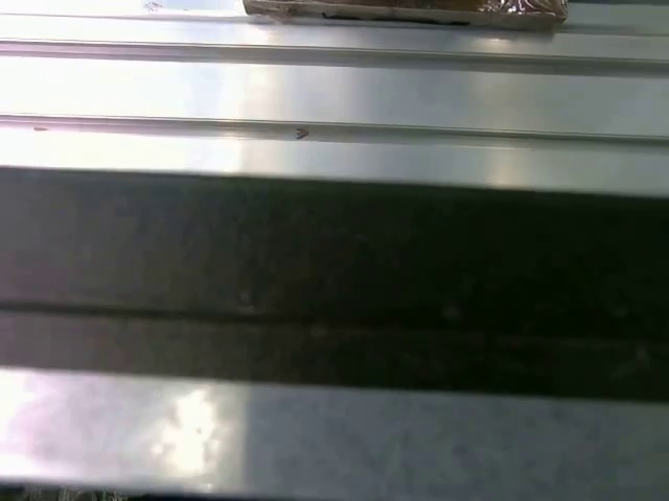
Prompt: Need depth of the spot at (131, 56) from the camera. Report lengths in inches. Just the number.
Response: 8.3

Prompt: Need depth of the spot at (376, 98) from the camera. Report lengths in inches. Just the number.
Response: 8.2

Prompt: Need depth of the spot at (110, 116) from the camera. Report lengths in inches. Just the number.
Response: 8.2

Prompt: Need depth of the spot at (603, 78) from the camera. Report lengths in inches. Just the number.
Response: 8.2

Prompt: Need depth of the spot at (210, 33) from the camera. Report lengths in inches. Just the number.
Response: 8.3

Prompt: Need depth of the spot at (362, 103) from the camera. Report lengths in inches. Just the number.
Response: 8.2

